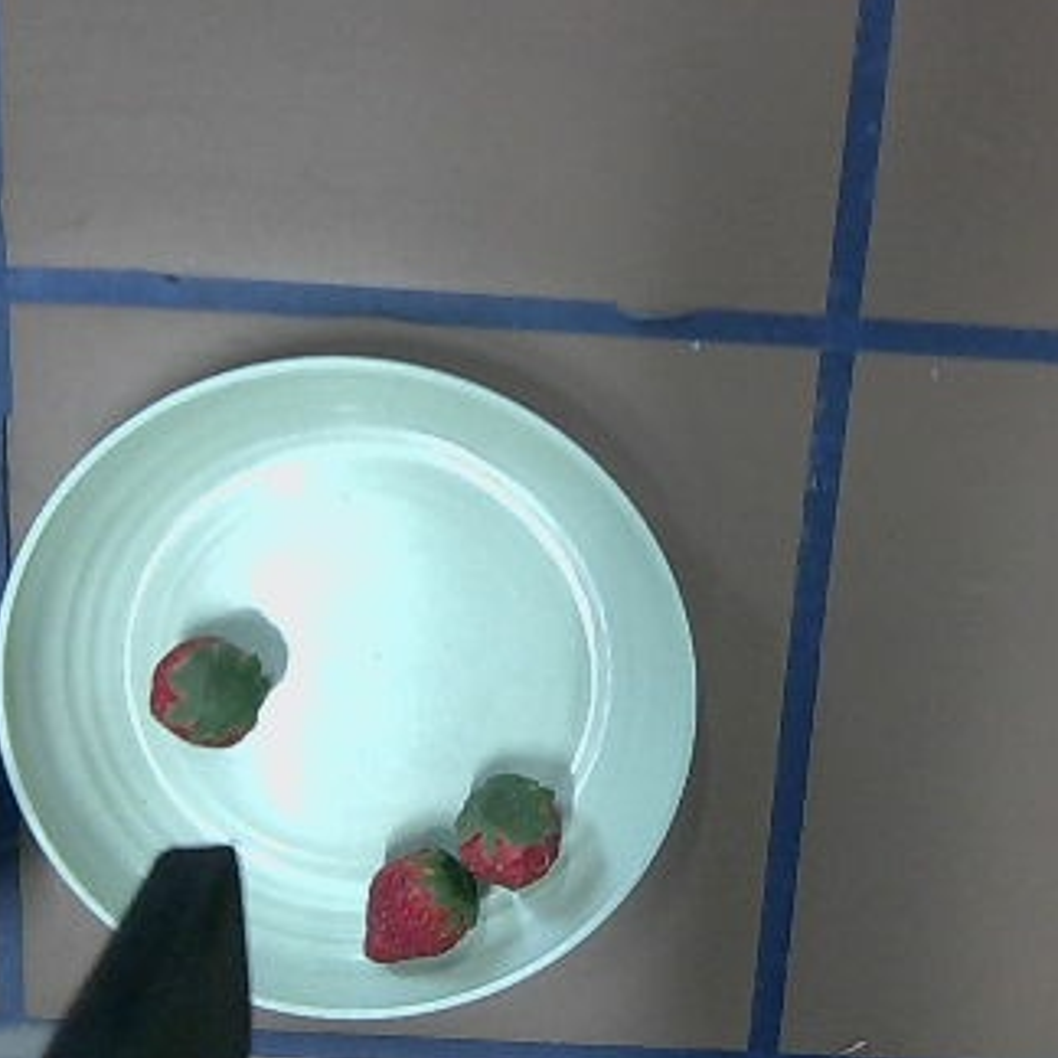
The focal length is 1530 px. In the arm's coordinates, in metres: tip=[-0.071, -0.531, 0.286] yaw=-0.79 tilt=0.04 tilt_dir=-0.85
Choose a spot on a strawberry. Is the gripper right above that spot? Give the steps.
Strawberry: pixel (422, 896)
Where the gripper would land: (616, 437)
Error right in the image ≈ -0.057 m
Error up in the image ≈ -0.129 m
Image right, in the arm's axes = (cos(yaw), sin(yaw)) = (cos(-0.79), sin(-0.79)) = (0.704, -0.710)
Image up, in the arm's axes = (-sin(yaw), cos(yaw)) = (0.710, 0.704)
Move = error right * image right + error up * image up = -0.057 * (0.704, -0.710) + (-0.129) * (0.710, 0.704) = (-0.132, -0.050) m
Target = tip + move = (-0.071, -0.531) + (-0.132, -0.050) = (-0.203, -0.581) m
Distance to move = sqrt((-0.132)^2 + (-0.050)^2) = 0.141 m
Lined up (within 0.02 m)? 0.141 >= 0.02, so no
